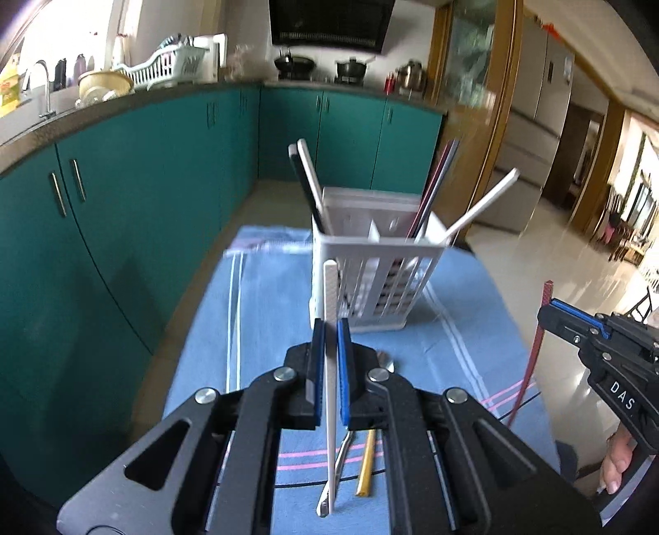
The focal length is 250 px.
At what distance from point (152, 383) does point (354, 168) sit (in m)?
1.762

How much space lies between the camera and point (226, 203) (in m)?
1.270

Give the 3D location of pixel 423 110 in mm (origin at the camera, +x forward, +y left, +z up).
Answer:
(1450, -655, 1053)

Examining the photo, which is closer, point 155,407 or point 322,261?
point 322,261

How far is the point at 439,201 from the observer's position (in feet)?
5.339

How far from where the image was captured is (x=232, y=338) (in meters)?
0.309

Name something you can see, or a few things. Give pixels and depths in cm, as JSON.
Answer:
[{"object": "blue cloth", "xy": [264, 329], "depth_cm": 32.7}, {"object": "yellow handle", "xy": [365, 465], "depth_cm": 19.6}, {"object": "white chopstick", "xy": [330, 288], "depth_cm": 11.6}, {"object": "metal spoon handle", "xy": [344, 453], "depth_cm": 21.2}, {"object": "white utensil basket", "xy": [371, 284], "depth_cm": 28.4}]

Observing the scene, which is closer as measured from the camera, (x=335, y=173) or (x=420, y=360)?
(x=420, y=360)

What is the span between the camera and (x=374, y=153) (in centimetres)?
169.3

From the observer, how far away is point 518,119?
4.045 ft

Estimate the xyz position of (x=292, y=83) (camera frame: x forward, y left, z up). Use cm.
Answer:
(135.9, 24.2, 117.2)

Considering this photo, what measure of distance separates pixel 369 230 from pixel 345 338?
224 millimetres

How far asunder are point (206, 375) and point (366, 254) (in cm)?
23.5

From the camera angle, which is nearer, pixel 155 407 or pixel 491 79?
pixel 155 407

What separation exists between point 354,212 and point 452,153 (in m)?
0.146

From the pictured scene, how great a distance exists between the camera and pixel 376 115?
150.7cm

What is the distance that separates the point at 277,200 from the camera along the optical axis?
163.2 centimetres

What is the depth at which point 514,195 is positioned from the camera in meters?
1.614
